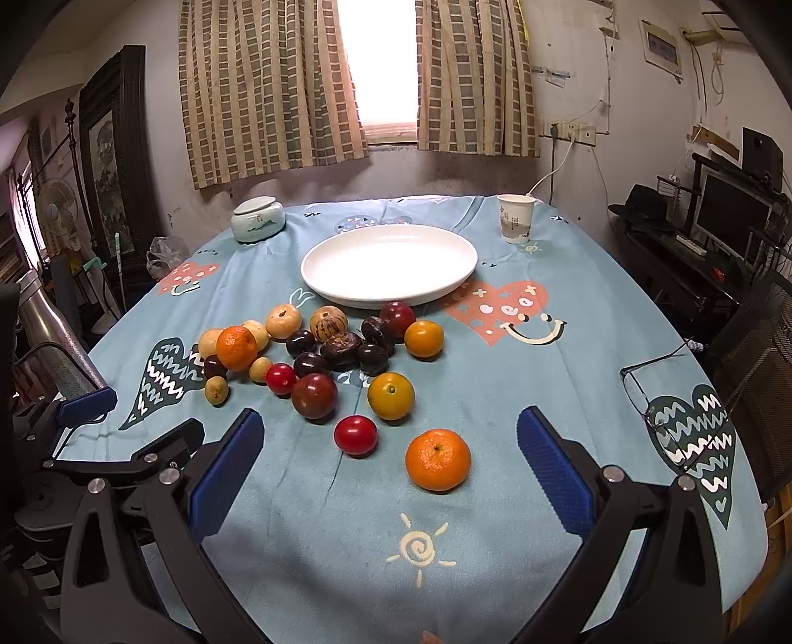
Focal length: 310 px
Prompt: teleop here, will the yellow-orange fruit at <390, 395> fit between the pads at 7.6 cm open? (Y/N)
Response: Y

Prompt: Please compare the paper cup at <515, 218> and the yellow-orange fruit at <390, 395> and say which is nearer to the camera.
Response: yellow-orange fruit

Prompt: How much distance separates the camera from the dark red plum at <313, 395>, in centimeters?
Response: 23.8

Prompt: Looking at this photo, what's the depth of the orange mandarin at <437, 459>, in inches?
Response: 7.2

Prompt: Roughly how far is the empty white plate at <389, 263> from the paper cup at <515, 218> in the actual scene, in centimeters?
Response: 24.3

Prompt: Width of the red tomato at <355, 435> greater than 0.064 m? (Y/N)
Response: N

